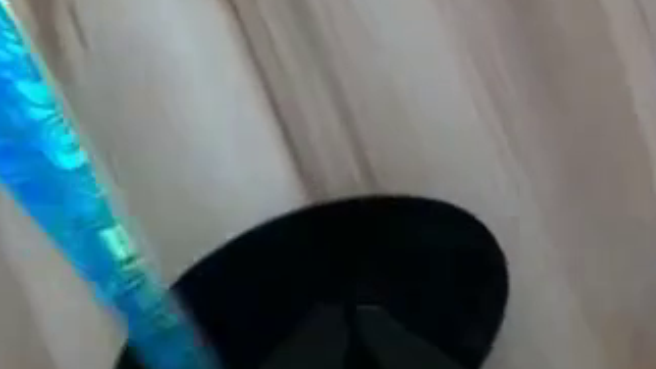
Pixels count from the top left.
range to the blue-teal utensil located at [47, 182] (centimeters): 10.8
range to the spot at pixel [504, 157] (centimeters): 11.6
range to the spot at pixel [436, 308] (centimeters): 10.8
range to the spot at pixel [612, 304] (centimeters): 11.3
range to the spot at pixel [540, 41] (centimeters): 11.8
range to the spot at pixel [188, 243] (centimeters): 11.5
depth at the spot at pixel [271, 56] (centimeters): 11.8
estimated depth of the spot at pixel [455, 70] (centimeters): 11.8
